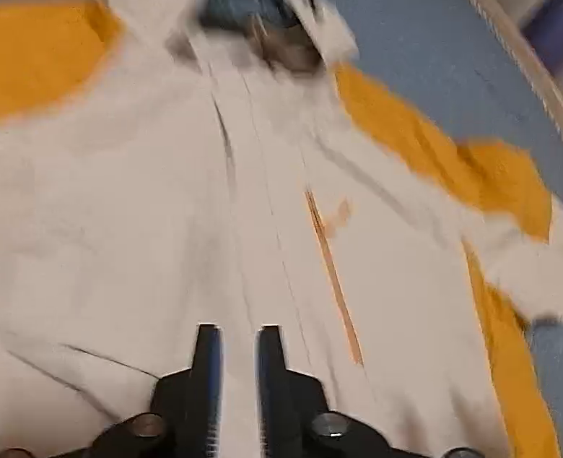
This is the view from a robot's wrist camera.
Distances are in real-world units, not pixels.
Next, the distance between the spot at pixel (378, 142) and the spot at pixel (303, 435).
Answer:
40.9 cm
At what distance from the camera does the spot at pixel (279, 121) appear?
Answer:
38.5 cm
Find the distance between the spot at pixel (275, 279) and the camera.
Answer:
31.0 cm
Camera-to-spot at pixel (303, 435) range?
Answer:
8.0 cm
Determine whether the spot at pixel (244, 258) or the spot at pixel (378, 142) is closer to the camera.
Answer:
The spot at pixel (244, 258)
